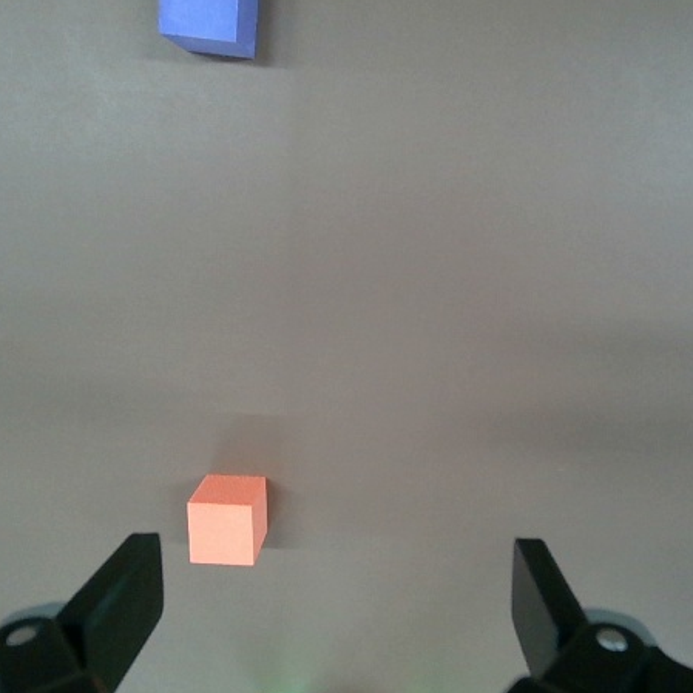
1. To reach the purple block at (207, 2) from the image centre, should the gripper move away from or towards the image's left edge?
Towards.
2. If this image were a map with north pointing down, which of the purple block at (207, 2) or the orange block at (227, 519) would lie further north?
The orange block.
